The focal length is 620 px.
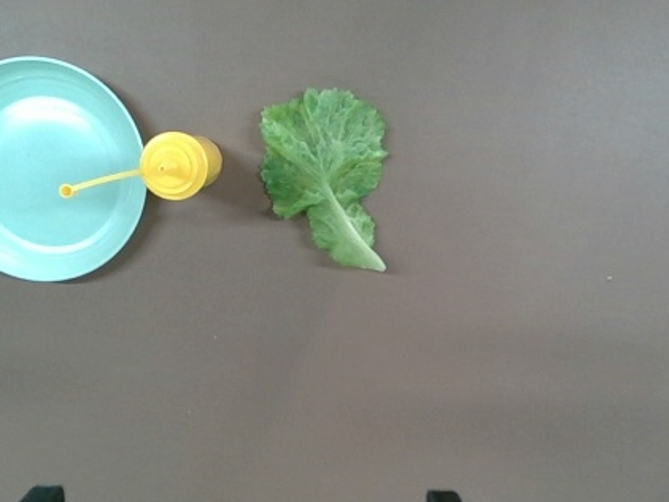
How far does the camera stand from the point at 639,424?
620 millimetres

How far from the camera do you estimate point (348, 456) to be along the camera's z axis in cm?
61.2

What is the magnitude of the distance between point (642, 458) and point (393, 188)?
37.1 cm

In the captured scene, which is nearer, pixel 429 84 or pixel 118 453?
pixel 429 84

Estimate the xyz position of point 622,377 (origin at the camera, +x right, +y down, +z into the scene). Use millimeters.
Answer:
(280, 124, 612)

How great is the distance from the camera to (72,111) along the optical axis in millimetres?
546

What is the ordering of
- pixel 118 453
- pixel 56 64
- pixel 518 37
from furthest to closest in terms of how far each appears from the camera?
1. pixel 118 453
2. pixel 518 37
3. pixel 56 64

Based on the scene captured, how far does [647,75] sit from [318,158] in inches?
11.90

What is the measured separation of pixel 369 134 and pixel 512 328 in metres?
0.23

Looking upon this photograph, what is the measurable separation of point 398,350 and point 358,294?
0.07 m

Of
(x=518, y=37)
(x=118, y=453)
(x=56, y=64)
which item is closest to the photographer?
(x=56, y=64)

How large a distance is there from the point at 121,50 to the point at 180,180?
204mm

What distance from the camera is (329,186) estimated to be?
0.55 m

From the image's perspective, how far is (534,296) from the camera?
0.60 metres

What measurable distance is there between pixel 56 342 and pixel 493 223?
0.44 m

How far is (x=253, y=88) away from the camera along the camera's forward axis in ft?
1.83

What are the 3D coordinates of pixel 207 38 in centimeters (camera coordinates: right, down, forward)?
(-11.4, -18.9, 55.0)

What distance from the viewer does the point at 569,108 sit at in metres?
0.57

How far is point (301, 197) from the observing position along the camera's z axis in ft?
1.82

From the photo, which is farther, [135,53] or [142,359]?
[142,359]

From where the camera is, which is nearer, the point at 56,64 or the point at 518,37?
the point at 56,64

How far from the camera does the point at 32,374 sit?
0.59 metres

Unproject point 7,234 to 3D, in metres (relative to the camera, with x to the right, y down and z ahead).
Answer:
(-0.309, -0.016, 0.559)
